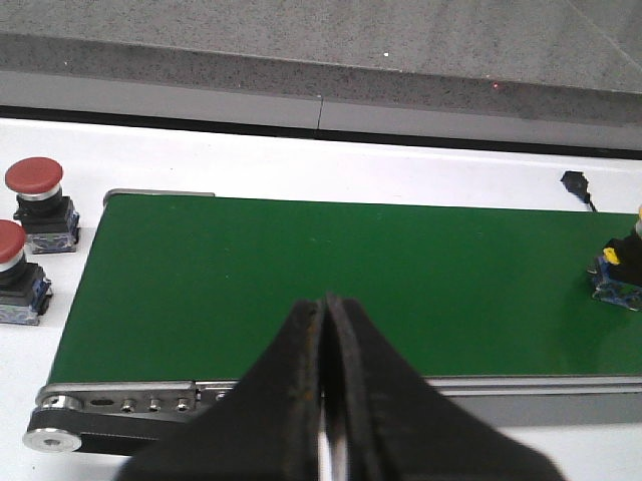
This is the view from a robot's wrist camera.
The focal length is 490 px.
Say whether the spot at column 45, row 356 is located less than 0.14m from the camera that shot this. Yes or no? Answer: no
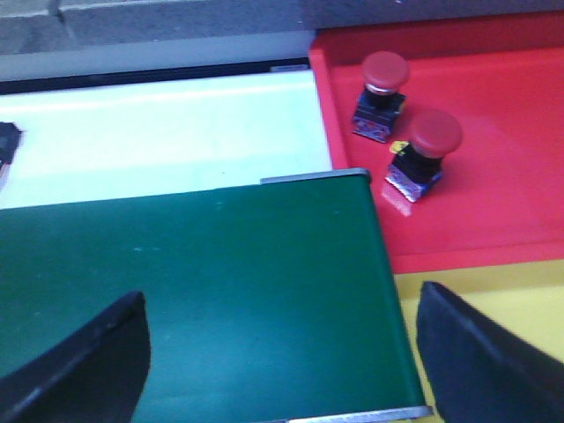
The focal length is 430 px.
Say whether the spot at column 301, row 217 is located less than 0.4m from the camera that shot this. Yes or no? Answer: yes
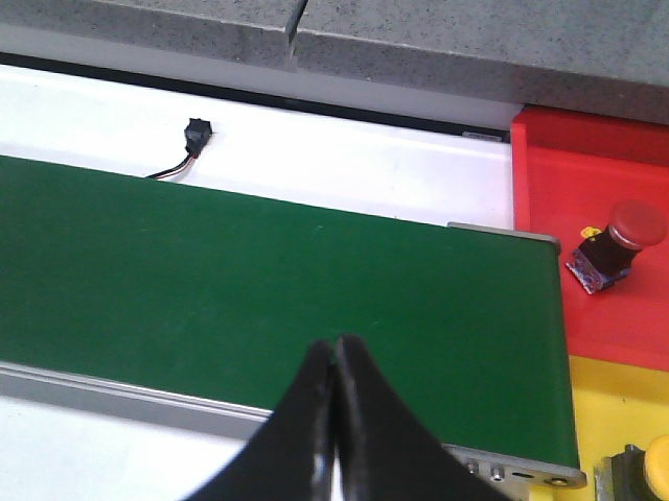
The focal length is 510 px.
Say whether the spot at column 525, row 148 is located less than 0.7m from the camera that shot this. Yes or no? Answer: yes
